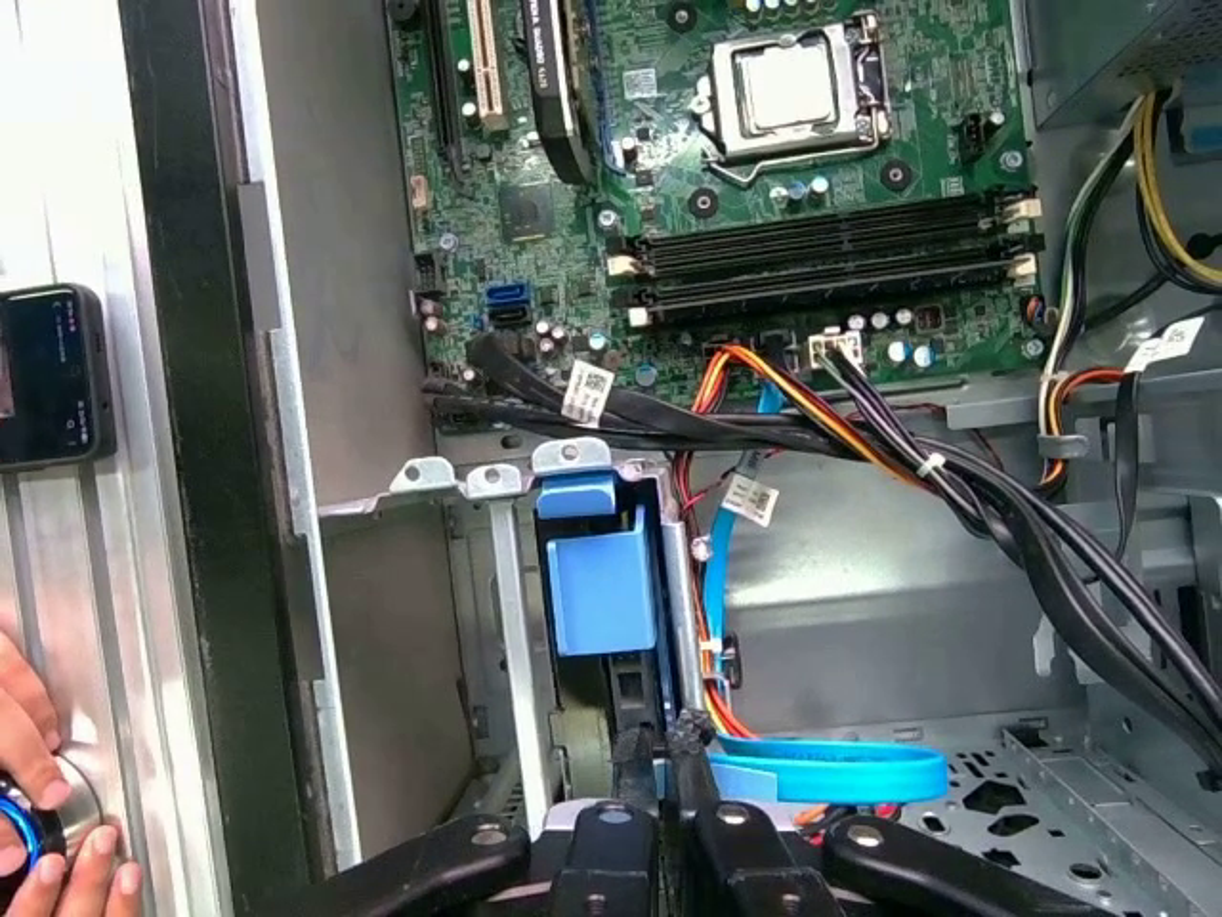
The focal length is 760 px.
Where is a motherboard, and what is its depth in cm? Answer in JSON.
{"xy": [652, 182], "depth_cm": 30.1}
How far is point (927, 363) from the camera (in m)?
0.287
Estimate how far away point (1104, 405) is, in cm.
25.0
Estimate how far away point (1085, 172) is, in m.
0.293
